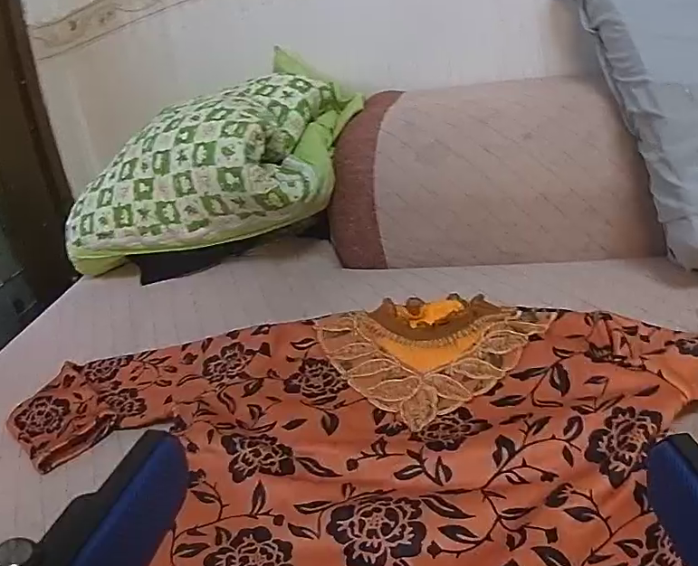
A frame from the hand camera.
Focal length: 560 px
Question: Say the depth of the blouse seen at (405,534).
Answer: 15.0 in

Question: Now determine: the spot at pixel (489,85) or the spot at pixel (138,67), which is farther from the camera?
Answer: The spot at pixel (138,67)

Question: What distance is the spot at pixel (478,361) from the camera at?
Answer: 22.2 in

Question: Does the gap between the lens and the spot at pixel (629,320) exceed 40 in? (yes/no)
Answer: No

